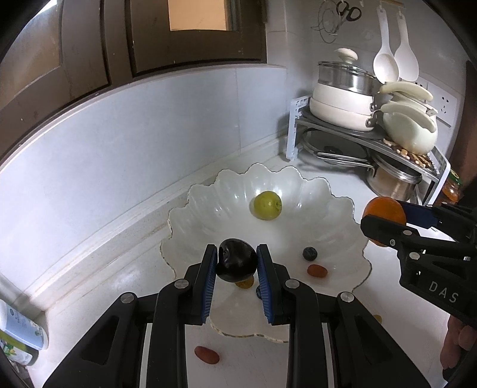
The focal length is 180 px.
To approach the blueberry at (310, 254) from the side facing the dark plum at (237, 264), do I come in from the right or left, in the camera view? left
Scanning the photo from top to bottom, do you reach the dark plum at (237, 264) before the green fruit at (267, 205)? no
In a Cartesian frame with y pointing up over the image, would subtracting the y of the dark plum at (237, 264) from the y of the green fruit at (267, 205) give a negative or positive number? positive
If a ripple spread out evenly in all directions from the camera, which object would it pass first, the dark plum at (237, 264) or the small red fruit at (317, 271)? the dark plum
